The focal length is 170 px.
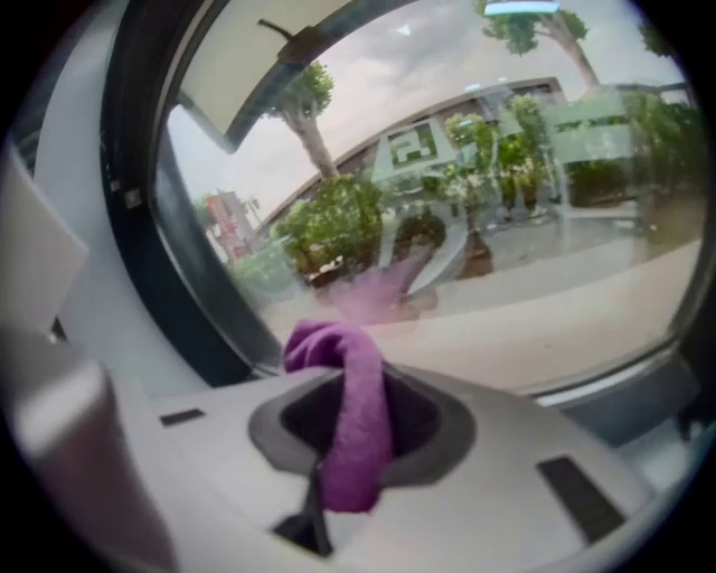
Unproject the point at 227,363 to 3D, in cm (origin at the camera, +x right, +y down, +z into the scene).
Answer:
(-39.4, 23.6, 39.3)

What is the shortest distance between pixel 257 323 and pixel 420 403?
1.973ft

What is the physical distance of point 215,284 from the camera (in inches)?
16.00

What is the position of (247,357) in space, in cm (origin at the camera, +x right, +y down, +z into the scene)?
(-35.0, 23.0, 43.9)

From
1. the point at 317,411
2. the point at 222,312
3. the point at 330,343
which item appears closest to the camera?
the point at 317,411

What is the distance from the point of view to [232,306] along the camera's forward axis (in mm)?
445

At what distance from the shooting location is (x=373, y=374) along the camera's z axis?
3.59 inches

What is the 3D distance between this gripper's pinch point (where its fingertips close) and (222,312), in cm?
49.7

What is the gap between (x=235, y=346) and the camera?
1.354 ft

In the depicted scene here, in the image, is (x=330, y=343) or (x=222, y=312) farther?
(x=222, y=312)

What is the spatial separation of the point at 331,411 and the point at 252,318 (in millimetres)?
555

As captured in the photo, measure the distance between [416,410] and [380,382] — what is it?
0.027 metres

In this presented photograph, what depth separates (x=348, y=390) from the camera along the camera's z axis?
3.37 inches

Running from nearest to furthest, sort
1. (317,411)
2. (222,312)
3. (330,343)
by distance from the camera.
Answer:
1. (317,411)
2. (330,343)
3. (222,312)

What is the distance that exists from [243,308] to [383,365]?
21.93 inches

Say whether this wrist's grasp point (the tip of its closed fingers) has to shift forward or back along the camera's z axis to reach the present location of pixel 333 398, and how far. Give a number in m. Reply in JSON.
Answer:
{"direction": "back", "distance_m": 0.026}

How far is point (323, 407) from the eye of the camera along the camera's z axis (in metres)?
0.073

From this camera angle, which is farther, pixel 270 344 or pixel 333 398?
pixel 270 344

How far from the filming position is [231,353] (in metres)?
0.401

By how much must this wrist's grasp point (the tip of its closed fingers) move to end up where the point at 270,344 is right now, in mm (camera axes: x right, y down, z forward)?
(-318, 164, 433)

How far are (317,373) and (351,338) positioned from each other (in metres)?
0.029

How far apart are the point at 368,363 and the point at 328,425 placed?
0.139 feet

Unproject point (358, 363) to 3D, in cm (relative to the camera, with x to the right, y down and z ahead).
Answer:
(-0.2, 4.7, 9.4)

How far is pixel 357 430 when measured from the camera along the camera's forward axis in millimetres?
73

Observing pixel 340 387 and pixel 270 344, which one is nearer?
pixel 340 387

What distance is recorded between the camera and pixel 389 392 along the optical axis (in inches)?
3.44
